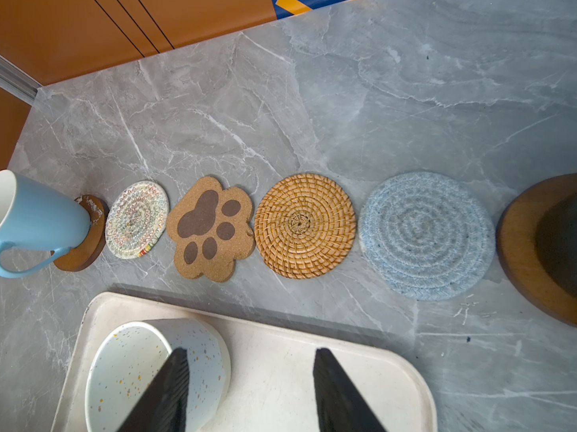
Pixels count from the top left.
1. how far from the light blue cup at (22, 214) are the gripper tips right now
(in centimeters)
It measures 34 centimeters.
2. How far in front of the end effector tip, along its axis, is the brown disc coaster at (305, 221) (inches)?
Something like 7 inches.
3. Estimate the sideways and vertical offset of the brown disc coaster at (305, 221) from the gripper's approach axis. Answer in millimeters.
Move 55 millimeters to the right and 49 millimeters down.
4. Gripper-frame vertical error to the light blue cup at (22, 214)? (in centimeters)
The TCP, moving up or down in gripper coordinates to center on the light blue cup at (22, 214), needs to go 5 centimeters down.
